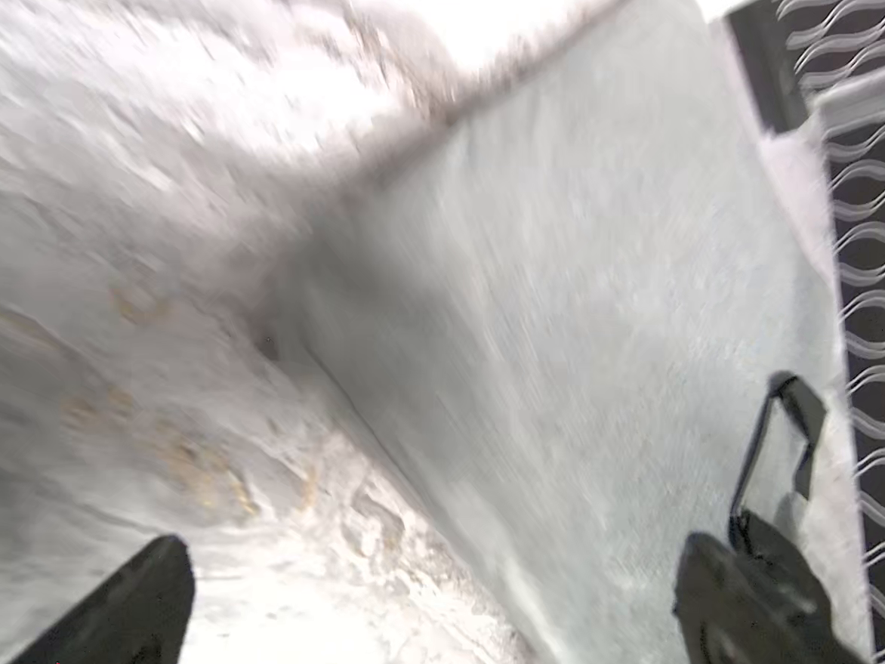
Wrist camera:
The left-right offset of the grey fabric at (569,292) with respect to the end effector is 5.5cm right.
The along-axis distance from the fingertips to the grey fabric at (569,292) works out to 12.8cm.
